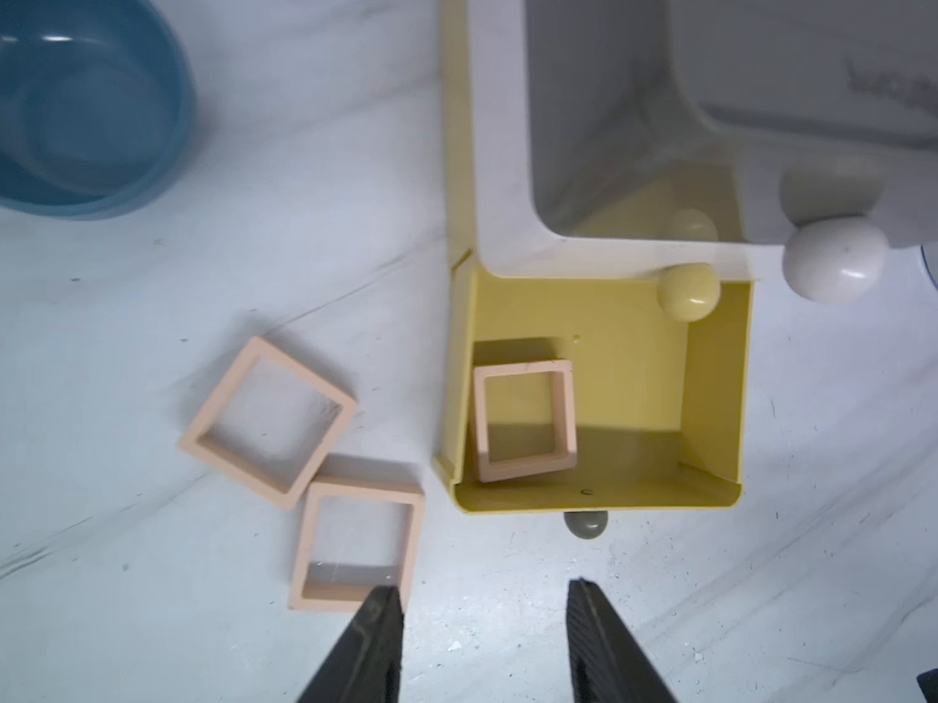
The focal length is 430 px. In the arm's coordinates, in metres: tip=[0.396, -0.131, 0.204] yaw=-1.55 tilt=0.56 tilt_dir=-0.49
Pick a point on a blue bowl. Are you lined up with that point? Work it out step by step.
Blue bowl: at (36, 74)
Where the gripper would land: (384, 448)
Error right in the image ~ -0.171 m
Error up in the image ~ 0.186 m
Image right, in the arm's axes = (cos(yaw), sin(yaw)) = (cos(-1.55), sin(-1.55)) = (0.021, -1.000)
Image up, in the arm's axes = (-sin(yaw), cos(yaw)) = (1.000, 0.021)
Move = error right * image right + error up * image up = -0.171 * (0.021, -1.000) + 0.186 * (1.000, 0.021) = (0.182, 0.175) m
Target = tip + move = (0.396, -0.131) + (0.182, 0.175) = (0.578, 0.044) m
Distance to move = sqrt(0.182**2 + 0.175**2) = 0.252 m
Lined up (within 0.02 m)? 0.252 >= 0.02, so no
